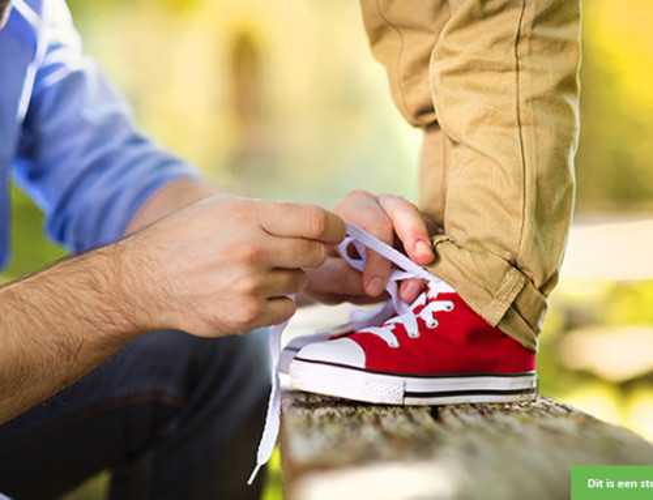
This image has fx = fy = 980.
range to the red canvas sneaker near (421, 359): 65.8 cm
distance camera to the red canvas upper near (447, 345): 66.8 cm
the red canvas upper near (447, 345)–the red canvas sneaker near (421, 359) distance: 2.3 cm
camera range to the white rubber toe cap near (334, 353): 64.9 cm
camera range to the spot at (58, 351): 65.8 cm
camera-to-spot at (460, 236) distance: 68.2 cm
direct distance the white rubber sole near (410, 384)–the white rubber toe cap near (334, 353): 5.4 cm
